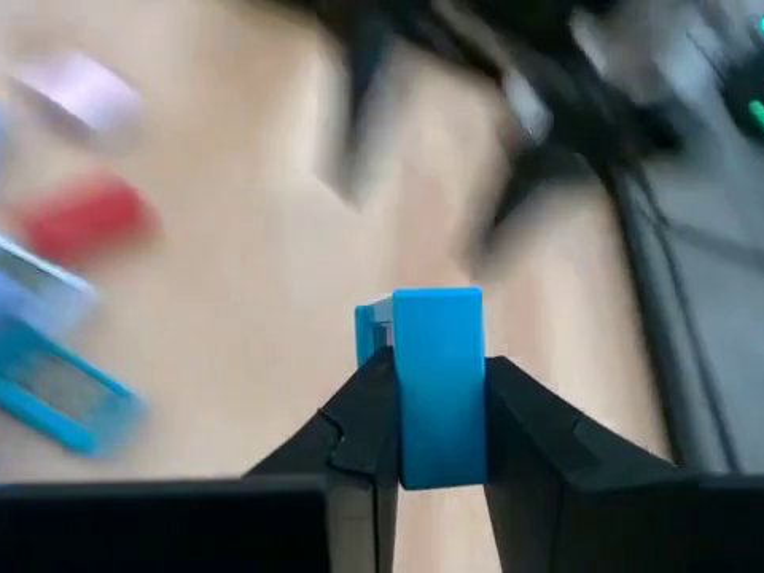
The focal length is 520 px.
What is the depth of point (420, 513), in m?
0.298
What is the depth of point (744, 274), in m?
2.214
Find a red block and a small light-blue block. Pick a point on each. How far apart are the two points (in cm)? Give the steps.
Red block: pixel (97, 214), depth ≈ 30.1 cm
Small light-blue block: pixel (427, 320), depth ≈ 9.2 cm
Gap across the image ≈ 18.4 cm
Depth gap = 30.1 - 9.2 = 20.9 cm
Straight-line distance = √(gap across the image² + depth gap²) = √(18.4² + 20.9²) = 27.8 cm
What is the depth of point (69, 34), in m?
0.368
